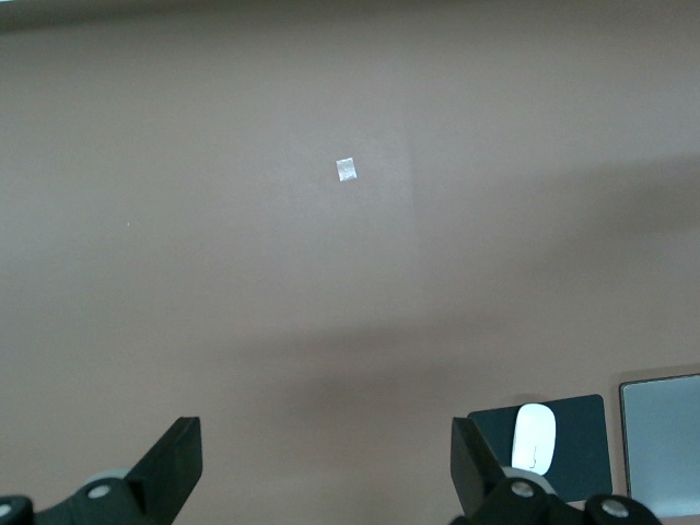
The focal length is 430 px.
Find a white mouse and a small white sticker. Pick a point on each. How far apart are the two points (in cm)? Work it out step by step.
White mouse: at (536, 423), depth ~ 62.4 cm
Small white sticker: at (346, 166), depth ~ 60.7 cm
Offset across the image ~ 46.9 cm
Depth offset = 62.4 - 60.7 = 1.7 cm
Distance = sqrt(offset across the image**2 + depth offset**2) = sqrt(46.9**2 + 1.7**2) = 46.9 cm
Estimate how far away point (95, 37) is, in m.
0.594
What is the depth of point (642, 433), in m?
0.633
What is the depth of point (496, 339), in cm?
62.5
